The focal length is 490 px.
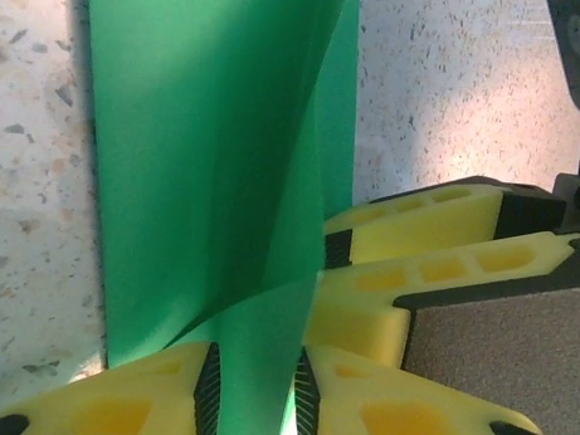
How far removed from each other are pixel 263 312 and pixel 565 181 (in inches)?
3.87

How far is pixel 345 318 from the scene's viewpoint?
93mm

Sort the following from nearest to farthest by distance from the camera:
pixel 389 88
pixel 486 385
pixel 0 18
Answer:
pixel 0 18, pixel 486 385, pixel 389 88

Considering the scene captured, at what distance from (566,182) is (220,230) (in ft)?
0.323

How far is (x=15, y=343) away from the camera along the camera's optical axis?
8.2 cm

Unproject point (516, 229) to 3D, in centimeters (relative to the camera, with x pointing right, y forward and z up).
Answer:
(6.0, 13.6, -0.3)

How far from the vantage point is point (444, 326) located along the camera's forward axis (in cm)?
8.6

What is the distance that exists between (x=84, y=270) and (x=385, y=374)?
56 mm

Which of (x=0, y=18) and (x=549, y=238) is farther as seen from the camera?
(x=549, y=238)

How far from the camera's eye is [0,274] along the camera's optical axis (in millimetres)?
78

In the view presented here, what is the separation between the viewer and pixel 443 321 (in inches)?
3.39

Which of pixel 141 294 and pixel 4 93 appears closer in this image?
pixel 4 93

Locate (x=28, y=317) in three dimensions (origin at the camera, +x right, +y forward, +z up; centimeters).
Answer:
(-4.6, 8.3, -1.7)

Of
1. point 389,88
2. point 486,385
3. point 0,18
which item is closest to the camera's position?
point 0,18

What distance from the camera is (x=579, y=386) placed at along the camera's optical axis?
0.294ft

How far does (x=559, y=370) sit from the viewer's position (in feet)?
0.291

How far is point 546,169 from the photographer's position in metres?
0.390

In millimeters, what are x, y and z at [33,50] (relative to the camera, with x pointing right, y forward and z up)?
(-42, 74, 27)

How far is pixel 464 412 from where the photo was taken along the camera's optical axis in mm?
69

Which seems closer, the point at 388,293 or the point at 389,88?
the point at 388,293

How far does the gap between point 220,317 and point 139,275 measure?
0.90 inches

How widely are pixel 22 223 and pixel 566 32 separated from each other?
5.48 inches
